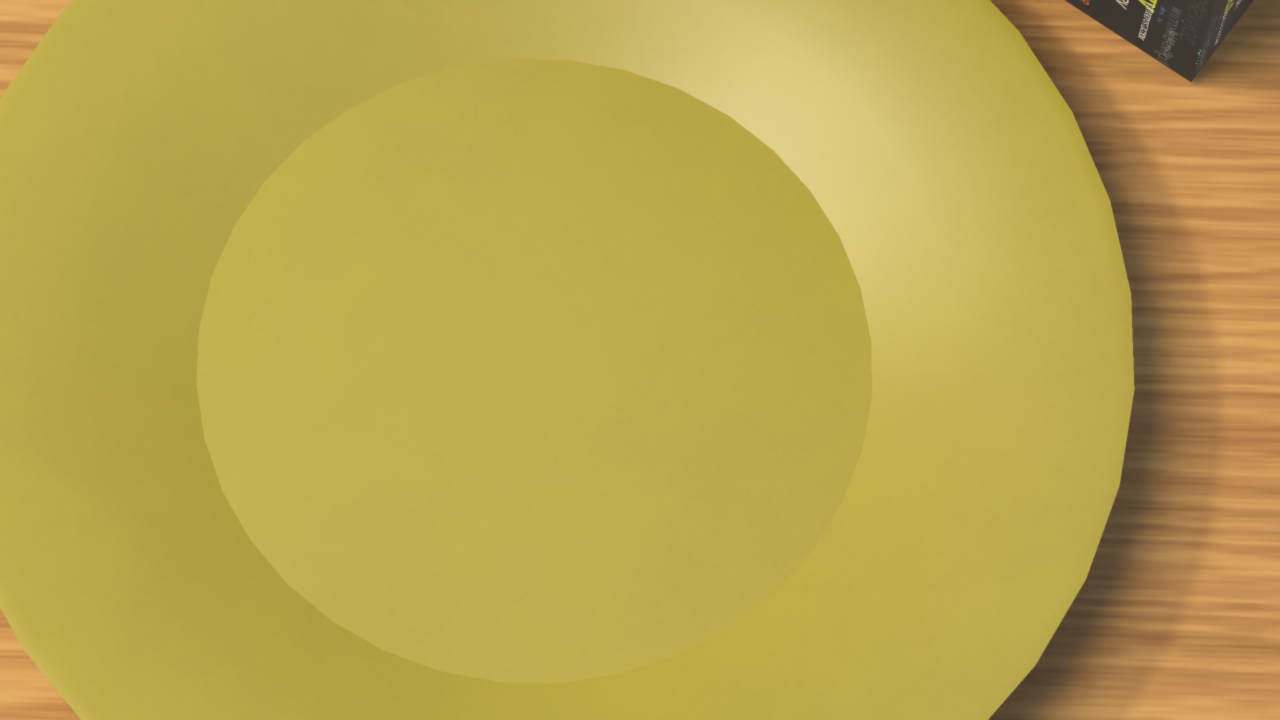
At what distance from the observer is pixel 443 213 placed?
887mm

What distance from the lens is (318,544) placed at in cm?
86.1

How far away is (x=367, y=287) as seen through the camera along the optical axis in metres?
0.88

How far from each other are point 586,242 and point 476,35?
1.81 inches

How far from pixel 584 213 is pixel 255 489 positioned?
0.08m

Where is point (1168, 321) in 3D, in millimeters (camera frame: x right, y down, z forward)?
(97, -7, 887)

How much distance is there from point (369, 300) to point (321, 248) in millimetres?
14

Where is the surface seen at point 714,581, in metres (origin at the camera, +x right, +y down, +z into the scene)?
(0.013, 0.039, 0.861)

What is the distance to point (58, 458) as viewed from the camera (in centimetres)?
85.6

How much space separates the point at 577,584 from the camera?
0.86 meters

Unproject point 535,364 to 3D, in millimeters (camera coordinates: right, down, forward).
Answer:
(-19, 1, 876)

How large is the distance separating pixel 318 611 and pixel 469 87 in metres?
0.11

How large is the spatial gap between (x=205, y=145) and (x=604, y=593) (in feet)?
0.37

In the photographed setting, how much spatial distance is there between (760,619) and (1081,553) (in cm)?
5.8

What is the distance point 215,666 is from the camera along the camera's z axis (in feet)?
2.77

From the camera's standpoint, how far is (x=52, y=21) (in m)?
0.90

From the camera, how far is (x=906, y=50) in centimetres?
89.1

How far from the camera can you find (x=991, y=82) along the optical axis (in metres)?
0.89
